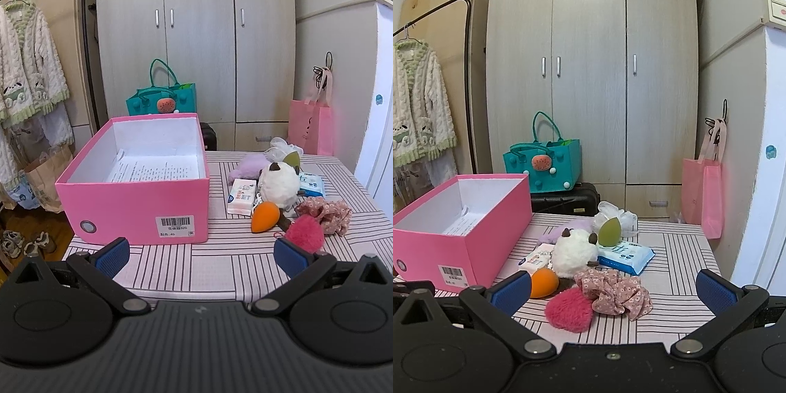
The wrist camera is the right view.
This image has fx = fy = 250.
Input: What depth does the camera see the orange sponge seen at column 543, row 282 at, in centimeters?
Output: It's 35 centimeters away.
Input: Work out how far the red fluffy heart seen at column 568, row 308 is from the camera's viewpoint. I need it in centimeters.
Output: Close to 29 centimeters.
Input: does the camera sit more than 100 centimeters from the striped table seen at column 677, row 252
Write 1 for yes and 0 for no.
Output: 0
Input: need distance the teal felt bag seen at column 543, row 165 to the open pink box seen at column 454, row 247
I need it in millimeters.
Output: Around 763 millimeters, point to point.
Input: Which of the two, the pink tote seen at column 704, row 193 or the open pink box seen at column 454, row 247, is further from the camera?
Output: The pink tote is more distant.
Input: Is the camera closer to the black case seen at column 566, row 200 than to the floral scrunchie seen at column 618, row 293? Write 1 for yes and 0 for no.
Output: 0
